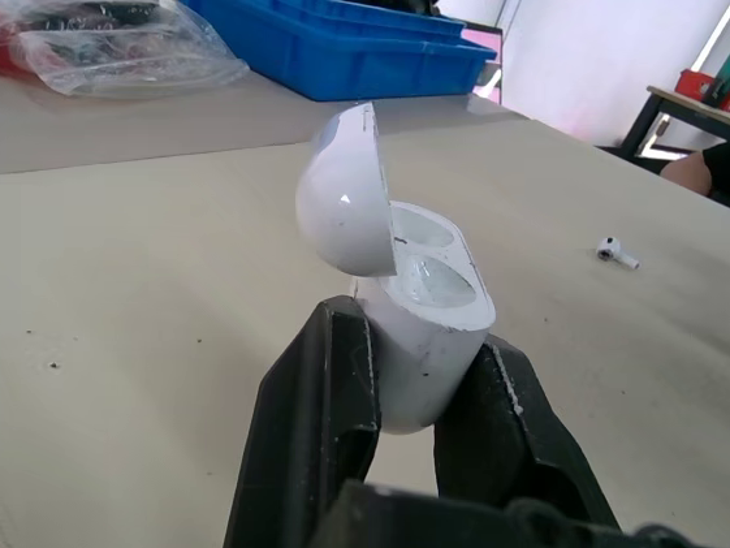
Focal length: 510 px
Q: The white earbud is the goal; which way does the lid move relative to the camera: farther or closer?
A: Farther
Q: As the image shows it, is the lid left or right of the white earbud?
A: Left
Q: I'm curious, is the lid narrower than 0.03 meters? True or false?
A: True
